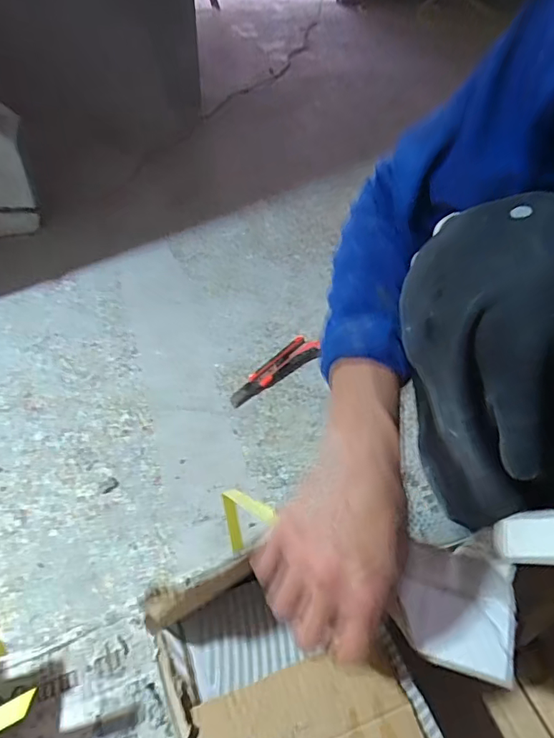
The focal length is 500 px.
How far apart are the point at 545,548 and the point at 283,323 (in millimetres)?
563

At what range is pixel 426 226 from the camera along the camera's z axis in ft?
1.157

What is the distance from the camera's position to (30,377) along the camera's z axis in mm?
744

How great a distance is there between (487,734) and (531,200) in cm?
44.7

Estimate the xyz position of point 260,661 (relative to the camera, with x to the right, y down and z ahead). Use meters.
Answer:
(-0.012, 0.217, 0.370)

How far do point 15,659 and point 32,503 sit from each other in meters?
0.274

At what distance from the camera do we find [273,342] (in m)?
0.832

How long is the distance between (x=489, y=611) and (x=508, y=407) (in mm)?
189

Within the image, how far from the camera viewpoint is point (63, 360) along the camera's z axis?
0.773m

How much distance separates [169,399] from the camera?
735mm

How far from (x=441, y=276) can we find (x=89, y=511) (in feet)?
1.663

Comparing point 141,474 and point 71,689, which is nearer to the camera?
point 71,689

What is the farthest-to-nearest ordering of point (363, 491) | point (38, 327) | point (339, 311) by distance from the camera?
1. point (38, 327)
2. point (339, 311)
3. point (363, 491)

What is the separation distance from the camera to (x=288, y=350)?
0.798 m

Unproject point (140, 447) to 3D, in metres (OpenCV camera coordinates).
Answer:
(-0.183, 0.105, 0.670)

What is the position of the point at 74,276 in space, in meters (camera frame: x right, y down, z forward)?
(-0.370, -0.170, 0.917)

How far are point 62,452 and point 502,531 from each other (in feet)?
1.737

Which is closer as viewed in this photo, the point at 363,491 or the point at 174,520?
the point at 363,491

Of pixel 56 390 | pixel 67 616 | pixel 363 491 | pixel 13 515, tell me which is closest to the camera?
pixel 363 491

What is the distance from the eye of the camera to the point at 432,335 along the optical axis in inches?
11.21

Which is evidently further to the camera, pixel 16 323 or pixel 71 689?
pixel 16 323

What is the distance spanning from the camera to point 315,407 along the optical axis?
0.738 metres

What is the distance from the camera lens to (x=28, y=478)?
62.7 centimetres
